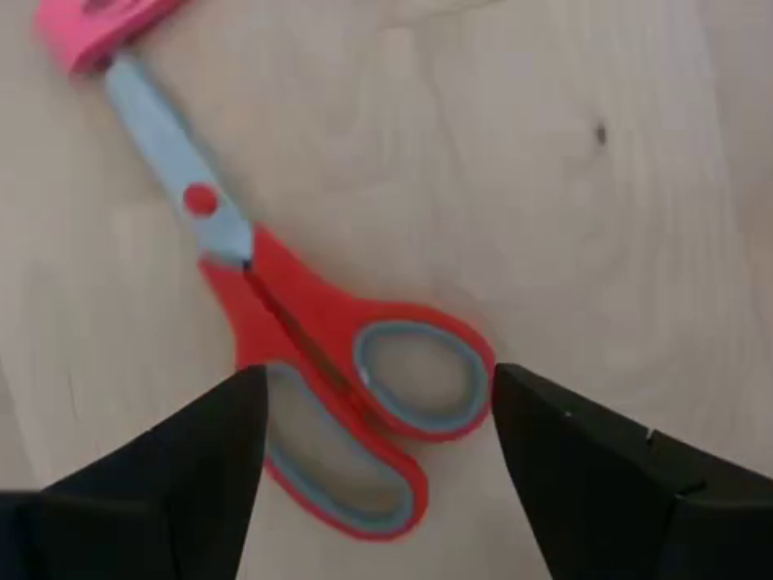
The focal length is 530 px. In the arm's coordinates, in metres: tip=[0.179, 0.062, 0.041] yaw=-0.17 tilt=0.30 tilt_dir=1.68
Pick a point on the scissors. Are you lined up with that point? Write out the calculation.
Scissors: at (305, 326)
Where the gripper would land: (376, 344)
Gap right in the image ~ -0.020 m
Gap up in the image ~ 0.006 m
Image right, in the arm's axes = (cos(yaw), sin(yaw)) = (cos(-0.17), sin(-0.17)) = (0.986, -0.169)
Image up, in the arm's axes = (-sin(yaw), cos(yaw)) = (0.169, 0.986)
Move = gap right * image right + gap up * image up = -0.020 * (0.986, -0.169) + 0.006 * (0.169, 0.986) = (-0.019, 0.009) m
New position = tip + move = (0.179, 0.062) + (-0.019, 0.009) = (0.160, 0.071) m
Length of the move = sqrt((-0.019)**2 + 0.009**2) = 0.021 m
Lined up (within 0.02 m)? 0.021 >= 0.02, so no
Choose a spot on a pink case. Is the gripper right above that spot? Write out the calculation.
Pink case: at (86, 26)
Where the gripper would land: (376, 344)
Gap right in the image ~ -0.084 m
Gap up in the image ~ 0.091 m
Image right, in the arm's axes = (cos(yaw), sin(yaw)) = (cos(-0.17), sin(-0.17)) = (0.986, -0.169)
Image up, in the arm's axes = (-sin(yaw), cos(yaw)) = (0.169, 0.986)
Move = gap right * image right + gap up * image up = -0.084 * (0.986, -0.169) + 0.091 * (0.169, 0.986) = (-0.067, 0.104) m
New position = tip + move = (0.179, 0.062) + (-0.067, 0.104) = (0.112, 0.166) m
Length of the move = sqrt((-0.067)**2 + 0.104**2) = 0.124 m
Lined up (within 0.02 m)? 0.124 >= 0.02, so no
